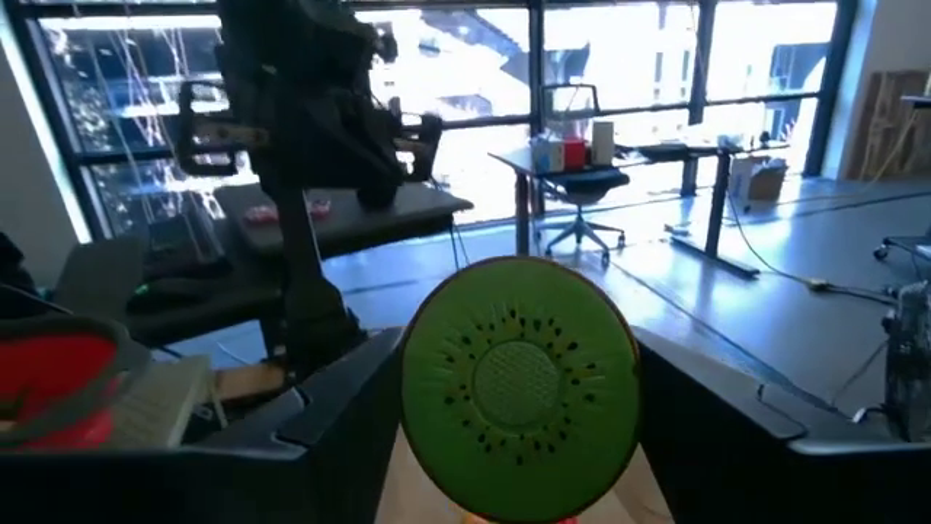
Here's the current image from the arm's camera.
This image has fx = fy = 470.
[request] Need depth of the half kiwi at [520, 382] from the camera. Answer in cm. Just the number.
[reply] 9.0
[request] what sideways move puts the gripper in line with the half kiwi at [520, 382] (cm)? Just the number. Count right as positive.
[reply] -0.2
